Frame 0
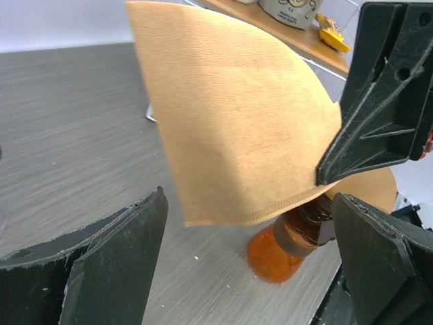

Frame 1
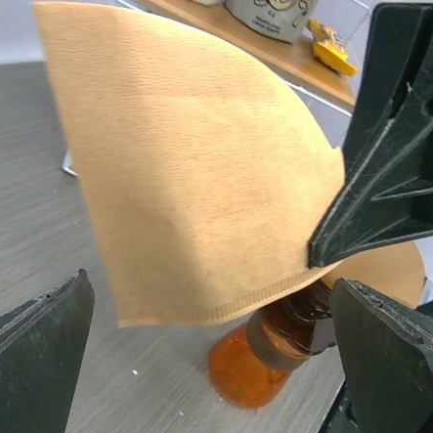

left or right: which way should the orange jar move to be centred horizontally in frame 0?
Left.

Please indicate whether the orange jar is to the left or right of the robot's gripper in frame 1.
Right.

